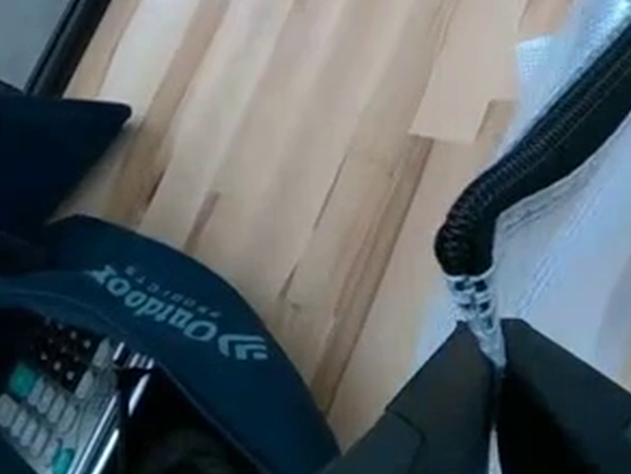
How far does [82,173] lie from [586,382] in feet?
1.668

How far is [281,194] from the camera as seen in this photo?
461 mm

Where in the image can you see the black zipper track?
(601, 82)

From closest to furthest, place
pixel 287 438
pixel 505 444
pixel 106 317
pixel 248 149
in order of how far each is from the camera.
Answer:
1. pixel 505 444
2. pixel 287 438
3. pixel 106 317
4. pixel 248 149

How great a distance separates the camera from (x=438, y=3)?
1.473 ft

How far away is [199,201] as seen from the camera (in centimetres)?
49.4

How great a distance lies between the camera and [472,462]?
0.206 ft

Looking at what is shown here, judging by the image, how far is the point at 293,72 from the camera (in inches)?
19.30

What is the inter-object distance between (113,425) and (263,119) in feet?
0.706

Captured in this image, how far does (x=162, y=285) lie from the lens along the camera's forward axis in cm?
38.7

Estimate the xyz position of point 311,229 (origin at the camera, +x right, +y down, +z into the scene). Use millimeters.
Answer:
(-1, -5, 439)

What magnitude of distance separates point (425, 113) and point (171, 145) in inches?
7.75

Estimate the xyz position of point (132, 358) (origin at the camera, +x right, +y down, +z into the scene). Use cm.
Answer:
(-10.0, 6.8, 41.1)

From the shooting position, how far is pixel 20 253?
1.412 ft

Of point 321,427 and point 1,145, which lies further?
point 1,145

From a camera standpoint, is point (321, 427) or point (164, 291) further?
point (164, 291)

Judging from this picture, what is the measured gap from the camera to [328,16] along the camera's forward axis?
1.618ft

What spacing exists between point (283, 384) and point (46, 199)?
0.287m
